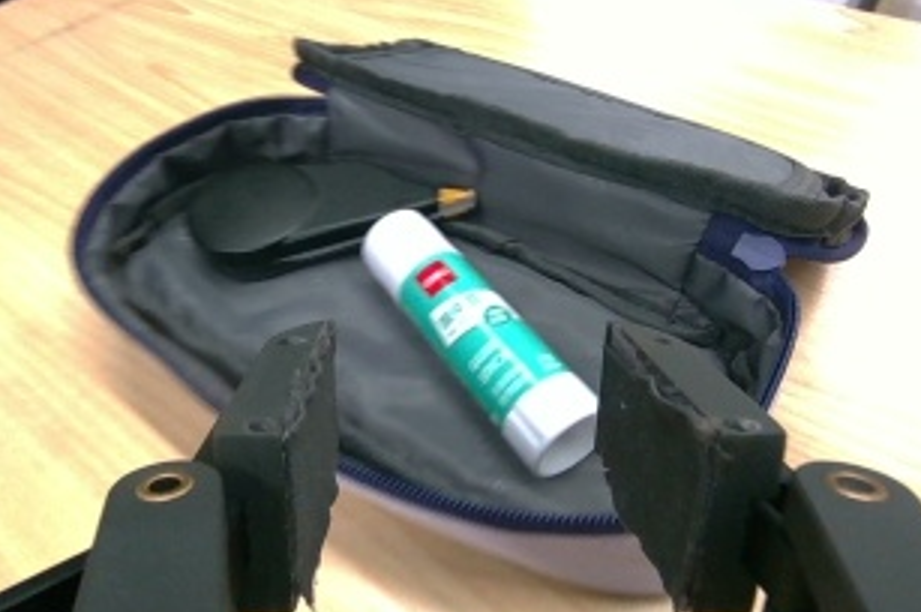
width (the glue stick)	0.025 m.
measured distance the case seen at [682, 280] to the glue stick seen at [475, 337]	0.072 m.
